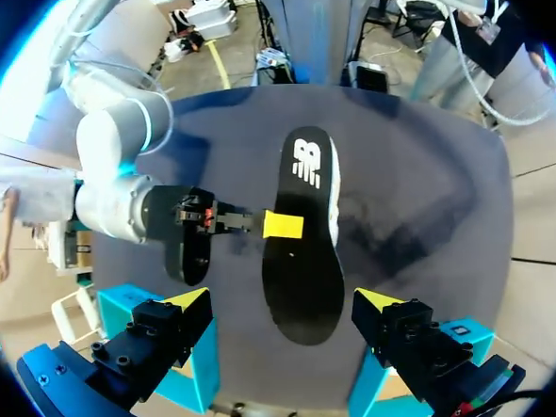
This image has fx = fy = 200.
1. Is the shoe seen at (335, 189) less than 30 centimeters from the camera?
yes
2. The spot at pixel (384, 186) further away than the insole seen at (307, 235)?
yes
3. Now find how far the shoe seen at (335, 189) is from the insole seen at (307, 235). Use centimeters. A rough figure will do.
6 centimeters
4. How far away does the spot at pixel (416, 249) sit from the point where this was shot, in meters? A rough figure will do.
0.39 meters
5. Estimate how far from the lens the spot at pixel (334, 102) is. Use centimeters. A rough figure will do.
46 centimeters
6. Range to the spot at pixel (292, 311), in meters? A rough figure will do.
0.20 meters
